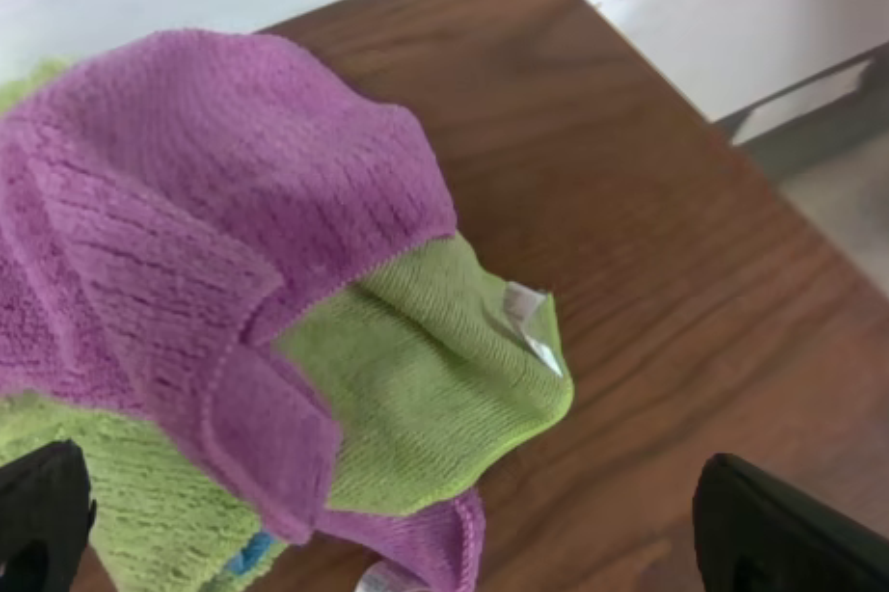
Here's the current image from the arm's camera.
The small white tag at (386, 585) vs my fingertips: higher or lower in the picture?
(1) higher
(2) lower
2
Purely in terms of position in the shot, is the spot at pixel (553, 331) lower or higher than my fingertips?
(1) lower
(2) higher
2
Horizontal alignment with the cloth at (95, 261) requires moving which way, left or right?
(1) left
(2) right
1
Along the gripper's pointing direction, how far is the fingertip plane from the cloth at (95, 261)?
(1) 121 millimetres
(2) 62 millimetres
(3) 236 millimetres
2
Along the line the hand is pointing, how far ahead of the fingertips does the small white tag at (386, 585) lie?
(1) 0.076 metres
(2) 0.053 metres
1
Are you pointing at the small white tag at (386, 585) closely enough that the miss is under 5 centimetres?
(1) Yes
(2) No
2
